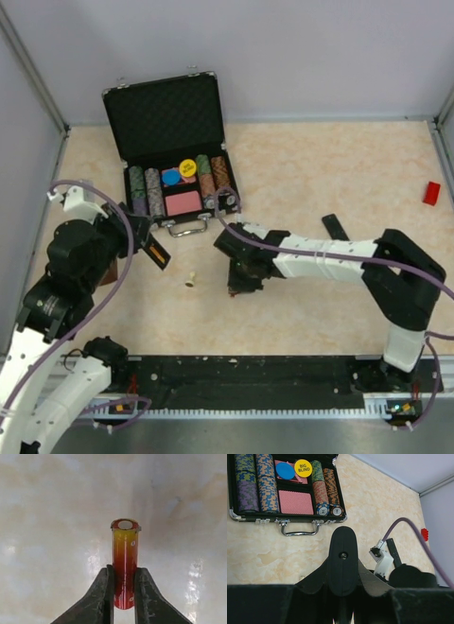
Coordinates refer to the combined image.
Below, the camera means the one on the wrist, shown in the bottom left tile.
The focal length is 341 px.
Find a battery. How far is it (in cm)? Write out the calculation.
Position in the image: (125, 560)
Edges: (125, 518), (129, 608)
Size in pixels = √((129 − 125)² + (608 − 518)²) = 90 px
True size ≈ 3.5 cm
Distance = focal length × true size ÷ size in pixels = 341 × 3.5 ÷ 90 = 13.3 cm
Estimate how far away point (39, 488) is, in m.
0.162
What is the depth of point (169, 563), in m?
0.164
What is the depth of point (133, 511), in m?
0.154
